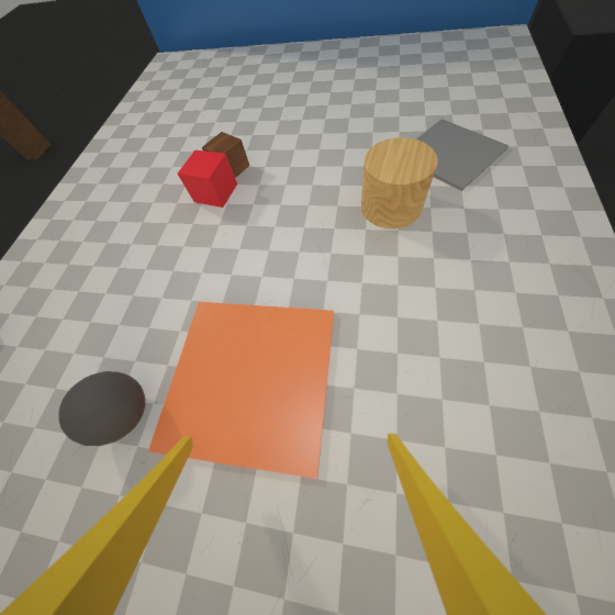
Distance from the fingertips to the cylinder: 18.1 centimeters.
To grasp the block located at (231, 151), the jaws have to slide left.
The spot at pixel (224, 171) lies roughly 23.4 centimeters from the fingertips.
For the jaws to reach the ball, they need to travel 10.4 centimeters to the left, 1.1 centimeters up and 1.1 centimeters forward.
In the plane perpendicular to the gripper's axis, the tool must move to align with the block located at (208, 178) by 7.6 centimeters to the left and 15.6 centimeters up.
